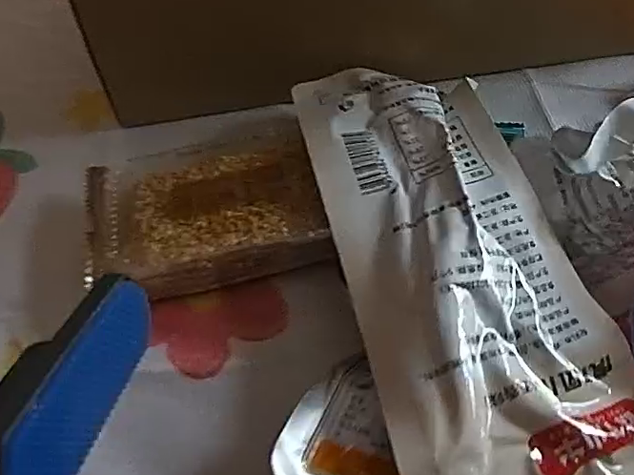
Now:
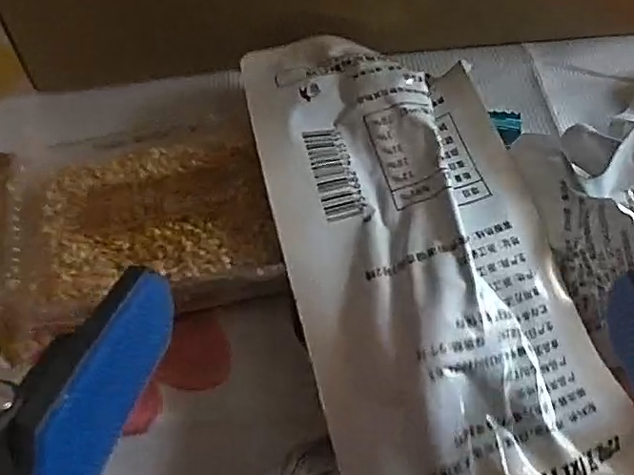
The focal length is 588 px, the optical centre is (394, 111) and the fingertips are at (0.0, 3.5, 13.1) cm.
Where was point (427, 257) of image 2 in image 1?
[439, 212]
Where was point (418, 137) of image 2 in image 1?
[430, 131]
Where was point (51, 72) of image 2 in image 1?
[133, 110]
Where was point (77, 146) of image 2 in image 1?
[161, 156]
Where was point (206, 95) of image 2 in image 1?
[264, 119]
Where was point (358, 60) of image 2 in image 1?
[384, 81]
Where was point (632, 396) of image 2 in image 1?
[624, 333]
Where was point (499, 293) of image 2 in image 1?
[500, 243]
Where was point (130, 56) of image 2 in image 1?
[200, 92]
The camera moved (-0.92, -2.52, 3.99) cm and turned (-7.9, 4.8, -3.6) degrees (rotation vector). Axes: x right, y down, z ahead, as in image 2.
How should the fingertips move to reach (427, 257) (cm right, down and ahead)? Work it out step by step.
In image 1: (439, 212)
Lens distortion: small
Corrected for the turn = (439, 212) rotated by (7.9, -4.8, 3.6) degrees = (386, 131)
Shift in y = 131 - 257 = -126 px
Pixels from centre = 131 - 111 = 20 px
Depth = (focal length * move down - pixels from centre * move ahead) / shift = (588 * (-2.52) - 20 * 3.99) / (-126) = (-1481.76 - 79.8) / (-126) = -1561.56 / (-126) = 12.4 cm
Right of the camera = (x - centre x) * depth / focal length = (427 - 394) * 12.4 / 588 = 0.7 cm
Down from the camera = (y - centre y) * depth / focal length = (257 - 111) * 12.4 / 588 = 3.1 cm
From the fingertips = (right, down, depth) - fingertips = (0.7, 3.1, 12.4) - (0.0, 3.5, 13.1) = (0.7, -0.4, -0.7) cm
Between the fingers? yes
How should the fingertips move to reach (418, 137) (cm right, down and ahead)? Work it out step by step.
In image 1: (430, 131)
Lens distortion: small
Corrected for the turn = (430, 131) rotated by (7.9, -4.8, 3.6) degrees = (382, 50)
Shift in y = 50 - 137 = -87 px
Pixels from centre = 50 - 111 = -61 px
Depth = (focal length * move down - pixels from centre * move ahead) / shift = (588 * (-2.52) - (-61) * 3.99) / (-87) = (-1481.76 - (-243.39)) / (-87) = -1238.37 / (-87) = 14.2 cm
Right of the camera = (x - centre x) * depth / focal length = (418 - 394) * 14.2 / 588 = 0.6 cm
Down from the camera = (y - centre y) * depth / focal length = (137 - 111) * 14.2 / 588 = 0.6 cm
From the fingertips = (right, down, depth) - fingertips = (0.6, 0.6, 14.2) - (0.0, 3.5, 13.1) = (0.6, -2.9, 1.1) cm
Between the fingers? no
